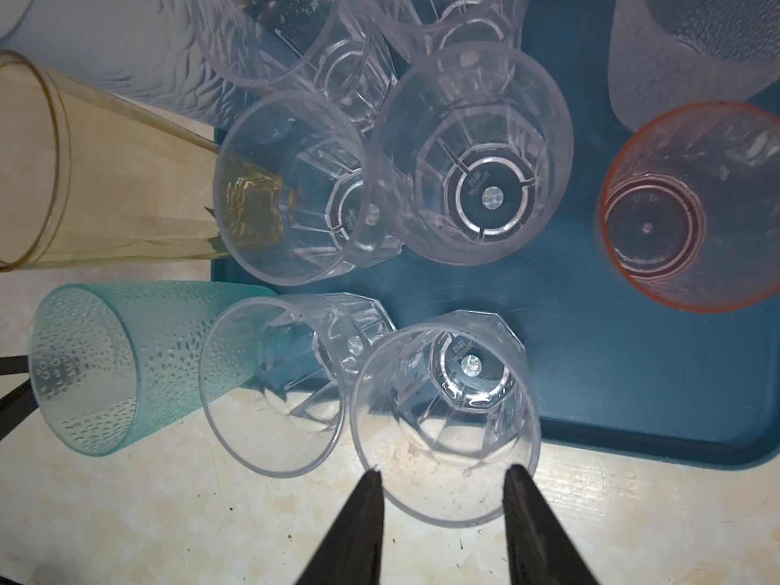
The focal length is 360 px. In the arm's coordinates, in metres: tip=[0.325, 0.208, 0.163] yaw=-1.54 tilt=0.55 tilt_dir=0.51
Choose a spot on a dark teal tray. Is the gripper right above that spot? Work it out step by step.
Dark teal tray: at (657, 381)
Spot straight below the gripper: (507, 374)
Offset right in the picture ≈ 0.088 m
Offset up in the picture ≈ 0.000 m
Picture right, in the arm's axes = (cos(yaw), sin(yaw)) = (cos(-1.54), sin(-1.54)) = (0.031, -1.000)
Picture up, in the arm's axes = (-sin(yaw), cos(yaw)) = (1.000, 0.031)
Move = offset right × picture right + offset up × picture up = 0.088 × (0.031, -1.000) + 0.000 × (1.000, 0.031) = (0.003, -0.088) m
New position = tip + move = (0.325, 0.208) + (0.003, -0.088) = (0.328, 0.120) m
Distance to move = √(0.003² + (-0.088)²) = 0.088 m
Lined up (within 0.02 m)? 0.088 ≥ 0.02, so no
